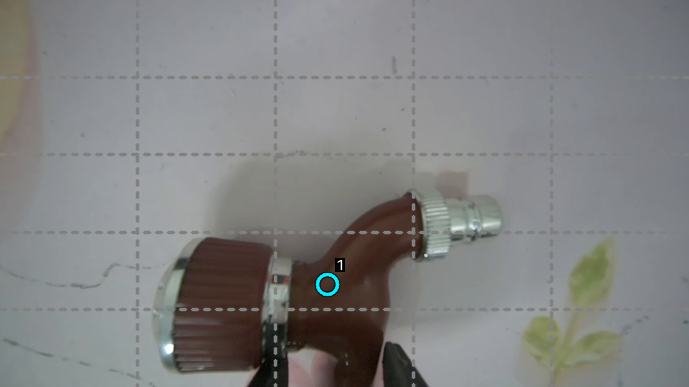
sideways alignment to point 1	Left by 0.3 cm
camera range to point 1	8.0 cm
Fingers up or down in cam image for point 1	Up
